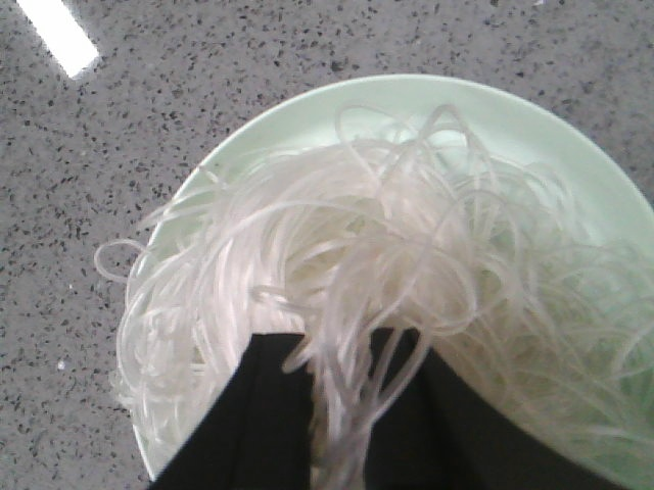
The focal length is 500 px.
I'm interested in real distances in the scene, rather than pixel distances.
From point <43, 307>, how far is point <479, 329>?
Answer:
About 16.9 centimetres.
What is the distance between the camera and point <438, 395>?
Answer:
Looks like 8.4 centimetres.
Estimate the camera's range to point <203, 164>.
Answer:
Depth: 18.0 centimetres.
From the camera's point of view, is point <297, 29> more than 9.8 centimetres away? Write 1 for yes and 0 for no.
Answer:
1
